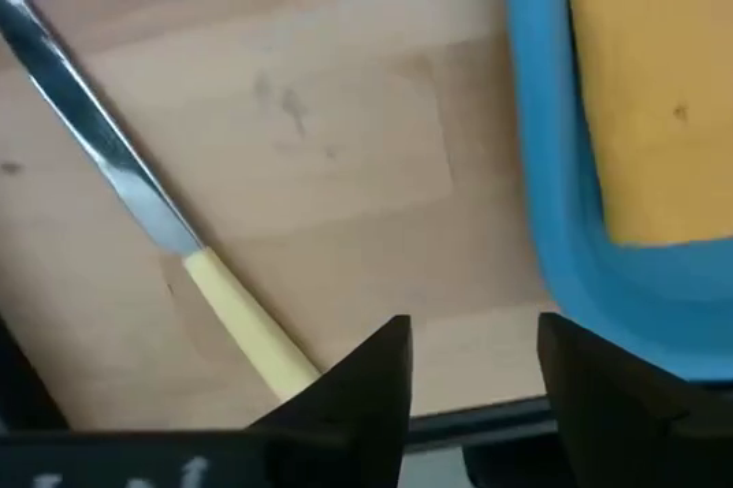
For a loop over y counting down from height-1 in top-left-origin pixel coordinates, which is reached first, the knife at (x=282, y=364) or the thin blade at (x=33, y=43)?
The knife

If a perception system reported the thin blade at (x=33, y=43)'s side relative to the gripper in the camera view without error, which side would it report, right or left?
Left

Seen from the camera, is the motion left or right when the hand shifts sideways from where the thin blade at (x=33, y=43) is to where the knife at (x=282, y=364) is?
Right

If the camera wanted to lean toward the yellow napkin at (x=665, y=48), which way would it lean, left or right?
Right

